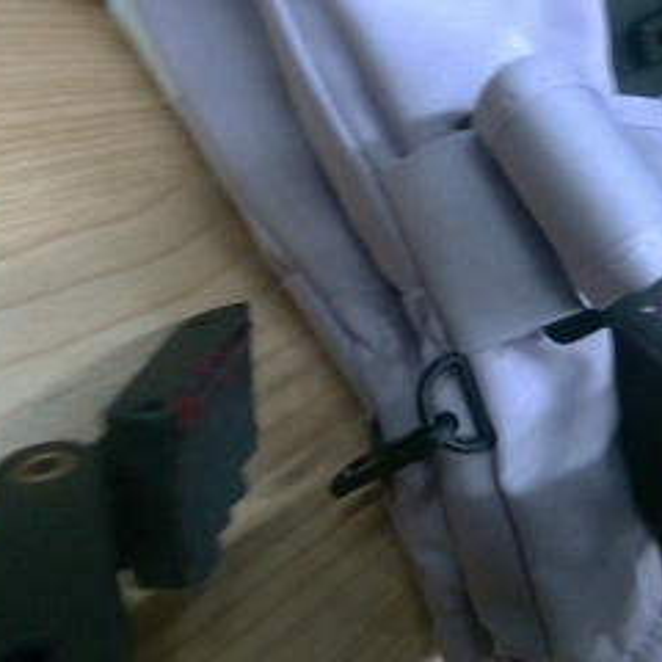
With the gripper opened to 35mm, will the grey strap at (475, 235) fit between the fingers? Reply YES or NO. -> YES
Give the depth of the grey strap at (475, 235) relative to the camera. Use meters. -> Roughly 0.079m
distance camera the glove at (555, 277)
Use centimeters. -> Roughly 7.7cm
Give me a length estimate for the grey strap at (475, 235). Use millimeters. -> Roughly 29mm
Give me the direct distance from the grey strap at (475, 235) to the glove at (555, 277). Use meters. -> Roughly 0.012m
